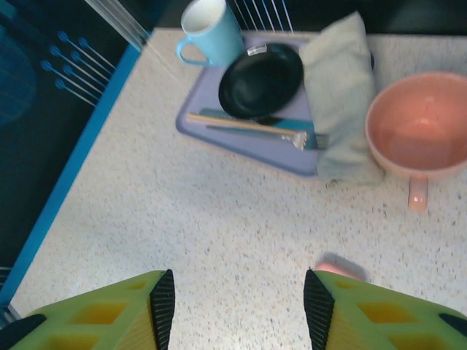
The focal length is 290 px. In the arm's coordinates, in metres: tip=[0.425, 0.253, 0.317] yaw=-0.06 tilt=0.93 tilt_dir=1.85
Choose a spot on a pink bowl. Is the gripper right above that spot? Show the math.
Pink bowl: pixel (419, 127)
Spot straight below the gripper: (339, 292)
Offset right in the image ≈ 0.126 m
Offset up in the image ≈ 0.189 m
Image right, in the arm's axes = (cos(yaw), sin(yaw)) = (cos(-0.06), sin(-0.06)) = (0.998, -0.060)
Image up, in the arm's axes = (-sin(yaw), cos(yaw)) = (0.060, 0.998)
Move = offset right · image right + offset up · image up = 0.126 · (0.998, -0.060) + 0.189 · (0.060, 0.998) = (0.137, 0.181) m
New position = tip + move = (0.425, 0.253) + (0.137, 0.181) = (0.562, 0.434) m
Distance to move = √(0.137² + 0.181²) = 0.227 m
Lined up (within 0.02 m)? 0.227 ≥ 0.02, so no
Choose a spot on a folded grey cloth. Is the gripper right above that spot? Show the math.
Folded grey cloth: pixel (343, 80)
Spot straight below the gripper: (339, 292)
Offset right in the image ≈ 0.049 m
Offset up in the image ≈ 0.276 m
Image right, in the arm's axes = (cos(yaw), sin(yaw)) = (cos(-0.06), sin(-0.06)) = (0.998, -0.060)
Image up, in the arm's axes = (-sin(yaw), cos(yaw)) = (0.060, 0.998)
Move = offset right · image right + offset up · image up = 0.049 · (0.998, -0.060) + 0.276 · (0.060, 0.998) = (0.065, 0.273) m
New position = tip + move = (0.425, 0.253) + (0.065, 0.273) = (0.490, 0.526) m
Distance to move = √(0.065² + 0.273²) = 0.281 m
Lined up (within 0.02 m)? 0.281 ≥ 0.02, so no
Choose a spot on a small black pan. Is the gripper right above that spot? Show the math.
Small black pan: pixel (263, 76)
Spot straight below the gripper: (339, 292)
Offset right in the image ≈ -0.074 m
Offset up in the image ≈ 0.343 m
Image right, in the arm's axes = (cos(yaw), sin(yaw)) = (cos(-0.06), sin(-0.06)) = (0.998, -0.060)
Image up, in the arm's axes = (-sin(yaw), cos(yaw)) = (0.060, 0.998)
Move = offset right · image right + offset up · image up = -0.074 · (0.998, -0.060) + 0.343 · (0.060, 0.998) = (-0.053, 0.347) m
New position = tip + move = (0.425, 0.253) + (-0.053, 0.347) = (0.372, 0.600) m
Distance to move = √((-0.053)² + 0.347²) = 0.351 m
Lined up (within 0.02 m)? 0.351 ≥ 0.02, so no
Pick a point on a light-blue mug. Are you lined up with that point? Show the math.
Light-blue mug: pixel (208, 29)
Spot straight below the gripper: (339, 292)
Offset right in the image ≈ -0.130 m
Offset up in the image ≈ 0.388 m
Image right, in the arm's axes = (cos(yaw), sin(yaw)) = (cos(-0.06), sin(-0.06)) = (0.998, -0.060)
Image up, in the arm's axes = (-sin(yaw), cos(yaw)) = (0.060, 0.998)
Move = offset right · image right + offset up · image up = -0.130 · (0.998, -0.060) + 0.388 · (0.060, 0.998) = (-0.106, 0.395) m
New position = tip + move = (0.425, 0.253) + (-0.106, 0.395) = (0.319, 0.648) m
Distance to move = √((-0.106)² + 0.395²) = 0.409 m
Lined up (within 0.02 m)? 0.409 ≥ 0.02, so no
